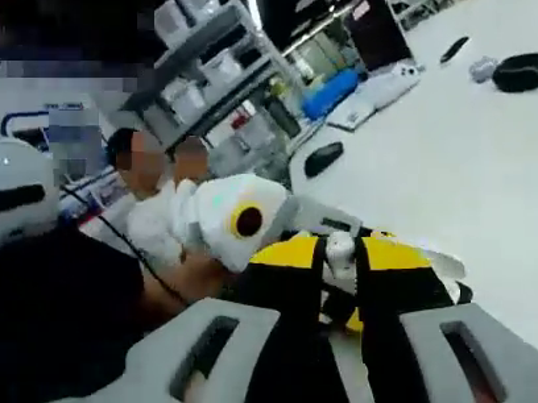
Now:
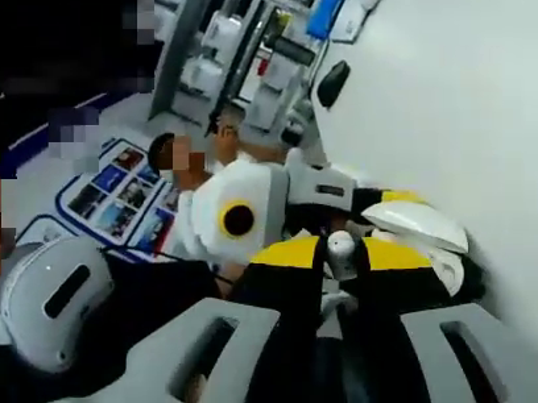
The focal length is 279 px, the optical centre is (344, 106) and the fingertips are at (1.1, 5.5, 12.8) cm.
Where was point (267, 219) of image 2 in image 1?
[268, 231]
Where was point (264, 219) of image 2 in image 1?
[266, 230]
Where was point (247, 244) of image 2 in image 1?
[248, 245]
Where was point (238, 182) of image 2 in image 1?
[258, 187]
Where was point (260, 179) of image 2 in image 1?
[275, 193]
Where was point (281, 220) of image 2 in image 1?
[277, 237]
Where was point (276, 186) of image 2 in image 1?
[286, 205]
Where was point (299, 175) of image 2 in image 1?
[306, 206]
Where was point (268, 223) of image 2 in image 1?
[267, 235]
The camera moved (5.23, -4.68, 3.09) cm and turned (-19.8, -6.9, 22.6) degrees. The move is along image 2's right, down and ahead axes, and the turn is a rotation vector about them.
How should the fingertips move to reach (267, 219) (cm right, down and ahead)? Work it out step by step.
Same point in image 1: (268, 231)
Lens distortion: large, but it has little effect on this depth
Without the rotation = (268, 231) rotated by (19.8, 6.9, -22.6) degrees = (338, 139)
Disparity in y = 139 - 219 = -80 px
Pixels from centre = 139 - 106 = 33 px
Depth = (focal length * move down - pixels from centre * move ahead) / disparity = (279 * (-4.68) - 33 * 3.09) / (-80) = (-1305.72 - 101.97) / (-80) = -1407.69 / (-80) = 17.6 cm
Right of the camera ≈ -5.3 cm
Down from the camera ≈ 7.8 cm
Offset = (right, down, depth) - fingertips = (-5.3, 7.8, 17.6) - (1.1, 5.5, 12.8) = (-6.4, 2.3, 4.8) cm
Between the fingers? no
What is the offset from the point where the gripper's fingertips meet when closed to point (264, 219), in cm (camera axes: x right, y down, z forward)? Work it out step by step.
Same point in image 1: (266, 230)
Lens distortion: large, but it has little effect on this depth
Without the rotation = (266, 230) rotated by (19.8, 6.9, -22.6) degrees = (336, 139)
Disparity in y = 139 - 219 = -80 px
Pixels from centre = 139 - 106 = 33 px
Depth = (focal length * move down - pixels from centre * move ahead) / disparity = (279 * (-4.68) - 33 * 3.09) / (-80) = (-1305.72 - 101.97) / (-80) = -1407.69 / (-80) = 17.6 cm
Right of the camera ≈ -5.5 cm
Down from the camera ≈ 7.8 cm
Offset = (right, down, depth) - fingertips = (-5.5, 7.8, 17.6) - (1.1, 5.5, 12.8) = (-6.6, 2.3, 4.8) cm
Between the fingers? no
